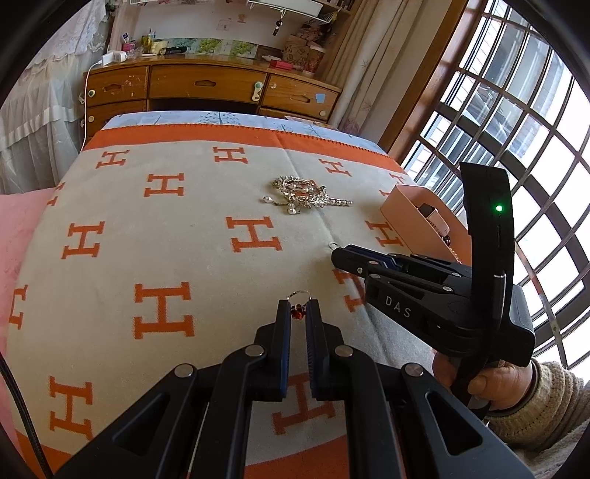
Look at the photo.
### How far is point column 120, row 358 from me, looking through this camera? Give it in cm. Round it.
11

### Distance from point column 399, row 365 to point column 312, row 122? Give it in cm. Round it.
90

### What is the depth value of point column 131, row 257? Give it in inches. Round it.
6

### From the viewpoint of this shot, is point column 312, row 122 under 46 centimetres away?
No

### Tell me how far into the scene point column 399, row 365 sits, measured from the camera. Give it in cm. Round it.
17

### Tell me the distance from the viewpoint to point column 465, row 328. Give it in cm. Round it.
8

